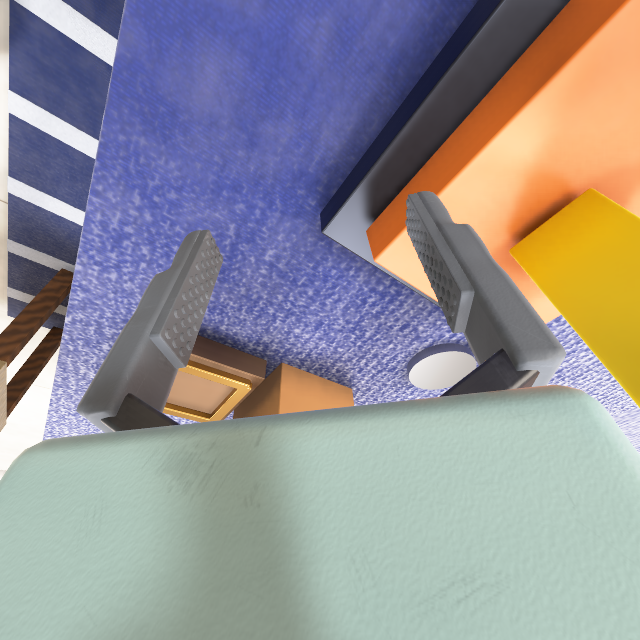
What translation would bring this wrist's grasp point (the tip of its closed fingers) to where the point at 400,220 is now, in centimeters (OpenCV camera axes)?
(5.8, -2.8, 7.5)

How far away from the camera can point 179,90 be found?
0.21 m

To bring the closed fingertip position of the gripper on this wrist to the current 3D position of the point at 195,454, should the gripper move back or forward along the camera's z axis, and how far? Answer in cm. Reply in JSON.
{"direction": "back", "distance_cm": 8.7}

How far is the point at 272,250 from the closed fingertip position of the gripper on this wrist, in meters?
0.18

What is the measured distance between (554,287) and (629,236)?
1.41 inches

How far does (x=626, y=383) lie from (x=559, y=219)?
0.326 ft

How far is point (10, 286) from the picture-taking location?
1.23 meters

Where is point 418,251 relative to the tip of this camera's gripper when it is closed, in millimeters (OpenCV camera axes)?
(42, 13, -15)

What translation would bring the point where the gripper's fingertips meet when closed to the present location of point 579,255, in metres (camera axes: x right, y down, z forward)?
(0.140, 0.005, 0.031)

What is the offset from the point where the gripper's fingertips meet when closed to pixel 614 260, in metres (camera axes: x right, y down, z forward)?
(0.145, 0.010, 0.017)

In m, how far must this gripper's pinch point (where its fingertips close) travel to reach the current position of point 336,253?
0.18

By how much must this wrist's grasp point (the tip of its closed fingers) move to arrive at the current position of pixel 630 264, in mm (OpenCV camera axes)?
(147, 13, 11)

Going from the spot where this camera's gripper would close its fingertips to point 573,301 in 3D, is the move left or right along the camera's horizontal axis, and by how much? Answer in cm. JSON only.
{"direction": "right", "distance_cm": 13.2}

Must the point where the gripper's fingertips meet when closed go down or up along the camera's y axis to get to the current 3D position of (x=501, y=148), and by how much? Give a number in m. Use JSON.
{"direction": "up", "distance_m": 0.054}

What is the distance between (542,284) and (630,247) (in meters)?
0.04

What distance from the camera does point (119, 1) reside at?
682mm

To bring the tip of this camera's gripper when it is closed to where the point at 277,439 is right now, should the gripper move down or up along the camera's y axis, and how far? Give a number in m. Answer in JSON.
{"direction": "down", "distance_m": 0.055}

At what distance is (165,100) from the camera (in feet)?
0.70

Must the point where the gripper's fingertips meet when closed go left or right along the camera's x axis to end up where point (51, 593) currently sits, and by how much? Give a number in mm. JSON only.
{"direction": "left", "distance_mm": 25}

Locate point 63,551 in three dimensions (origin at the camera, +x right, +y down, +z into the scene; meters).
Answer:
(-0.030, 0.027, 0.036)
